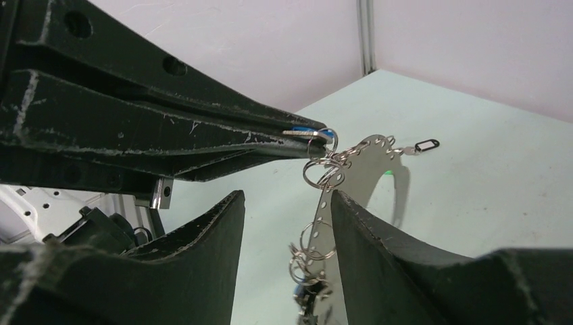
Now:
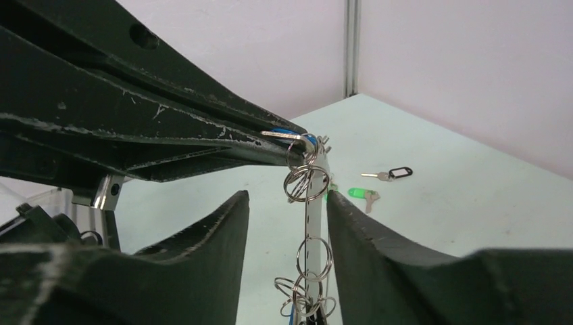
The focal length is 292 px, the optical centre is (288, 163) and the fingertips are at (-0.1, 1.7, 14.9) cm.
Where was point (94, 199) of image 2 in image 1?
[151, 201]
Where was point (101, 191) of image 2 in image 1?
[156, 193]
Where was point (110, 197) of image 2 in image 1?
[164, 198]
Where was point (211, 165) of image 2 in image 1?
[244, 163]
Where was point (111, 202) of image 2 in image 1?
[165, 202]
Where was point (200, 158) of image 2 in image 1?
[233, 159]
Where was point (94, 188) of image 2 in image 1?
[151, 192]
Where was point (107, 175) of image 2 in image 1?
[159, 179]
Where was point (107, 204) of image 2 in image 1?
[162, 204]
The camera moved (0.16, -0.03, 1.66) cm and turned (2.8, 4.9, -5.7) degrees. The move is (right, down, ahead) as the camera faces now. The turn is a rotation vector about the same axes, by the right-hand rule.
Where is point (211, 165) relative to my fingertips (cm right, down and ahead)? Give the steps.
Same point in image 1: (244, 163)
Lens distortion: too large to triangulate
Estimated depth ~ 14.1 cm
Right of the camera = (x - centre x) * depth / focal length = (211 - 288) * 14.1 / 292 = -3.7 cm
Down from the camera = (y - centre y) * depth / focal length = (165 - 163) * 14.1 / 292 = 0.1 cm
From the fingertips = (right, down, depth) - fingertips = (-3.7, 0.1, 14.1) - (-0.1, 1.7, 14.9) = (-3.6, -1.6, -0.8) cm
Between the fingers? maybe
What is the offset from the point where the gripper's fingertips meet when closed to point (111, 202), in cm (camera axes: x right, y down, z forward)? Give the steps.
Same point in image 1: (165, 202)
Lens distortion: too large to triangulate
Estimated depth ~ 13.5 cm
Right of the camera = (x - centre x) * depth / focal length = (111 - 288) * 13.5 / 292 = -8.2 cm
Down from the camera = (y - centre y) * depth / focal length = (202 - 163) * 13.5 / 292 = 1.8 cm
From the fingertips = (right, down, depth) - fingertips = (-8.2, 1.8, 13.5) - (-0.1, 1.7, 14.9) = (-8.1, 0.1, -1.4) cm
Between the fingers? no
